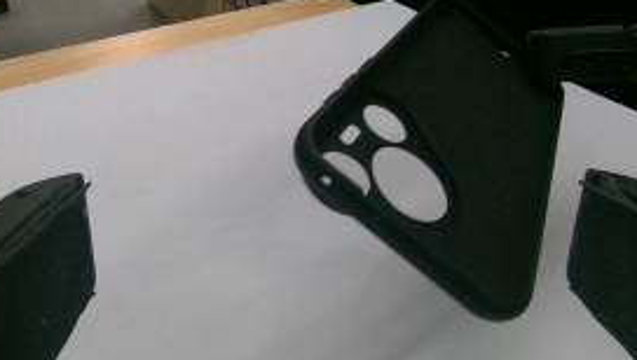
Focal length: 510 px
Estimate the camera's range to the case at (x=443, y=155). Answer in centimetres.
18.1

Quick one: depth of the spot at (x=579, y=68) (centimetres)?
24.3

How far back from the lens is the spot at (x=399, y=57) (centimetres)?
20.4

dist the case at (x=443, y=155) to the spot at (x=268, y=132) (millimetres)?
204

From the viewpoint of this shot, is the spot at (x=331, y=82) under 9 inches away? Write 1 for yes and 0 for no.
0

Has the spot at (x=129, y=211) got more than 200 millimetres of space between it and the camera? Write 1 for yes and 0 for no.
1

